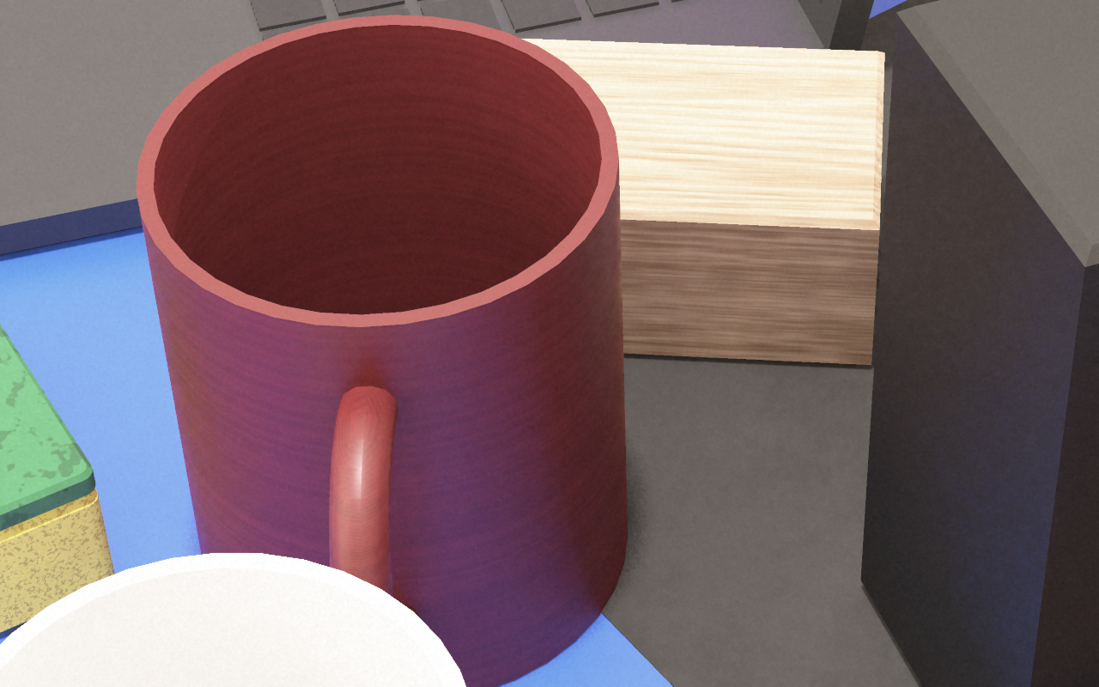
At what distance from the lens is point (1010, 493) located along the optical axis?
455mm

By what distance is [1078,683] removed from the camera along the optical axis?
0.47m

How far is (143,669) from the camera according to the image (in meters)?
0.42

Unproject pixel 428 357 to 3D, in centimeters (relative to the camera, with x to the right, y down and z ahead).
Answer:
(-2.0, 0.2, 46.7)

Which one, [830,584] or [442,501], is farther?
[830,584]

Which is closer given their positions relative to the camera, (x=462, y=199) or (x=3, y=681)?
(x=3, y=681)

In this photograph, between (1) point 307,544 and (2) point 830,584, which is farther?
(2) point 830,584

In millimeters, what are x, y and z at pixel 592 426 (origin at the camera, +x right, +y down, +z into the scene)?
(8, 15, 506)

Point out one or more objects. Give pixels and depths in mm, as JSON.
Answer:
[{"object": "block", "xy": [743, 196], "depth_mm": 568}]

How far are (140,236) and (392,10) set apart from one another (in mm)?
85

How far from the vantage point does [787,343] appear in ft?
1.92

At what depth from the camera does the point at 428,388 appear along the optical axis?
0.47 metres

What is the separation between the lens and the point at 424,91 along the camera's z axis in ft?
1.74

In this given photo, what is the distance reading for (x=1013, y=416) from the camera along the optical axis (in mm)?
446

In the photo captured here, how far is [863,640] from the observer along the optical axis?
535 mm

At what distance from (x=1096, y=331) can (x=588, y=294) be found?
0.10 meters

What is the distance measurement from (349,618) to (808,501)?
6.84 inches

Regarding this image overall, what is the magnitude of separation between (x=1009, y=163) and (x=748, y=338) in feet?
0.55
